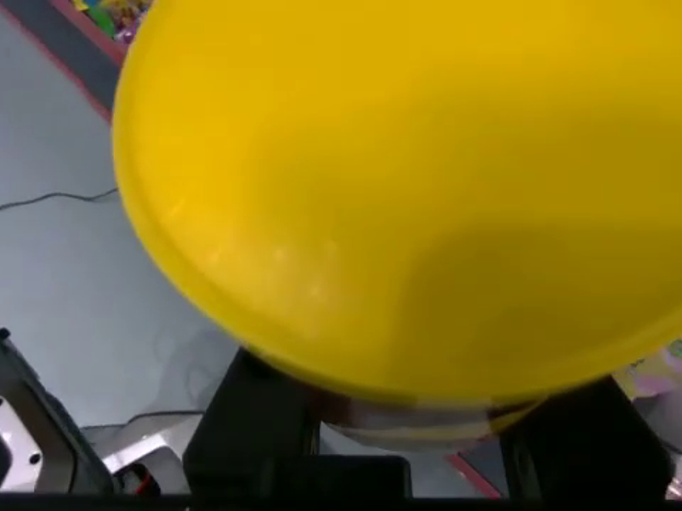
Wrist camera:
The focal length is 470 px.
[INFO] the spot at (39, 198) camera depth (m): 1.42
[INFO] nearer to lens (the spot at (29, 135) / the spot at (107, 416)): spot at (107, 416)
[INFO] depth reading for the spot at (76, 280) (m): 1.32
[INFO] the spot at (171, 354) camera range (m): 1.22
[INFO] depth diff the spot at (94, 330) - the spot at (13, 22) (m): -0.45
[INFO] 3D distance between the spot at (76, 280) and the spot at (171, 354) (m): 0.37
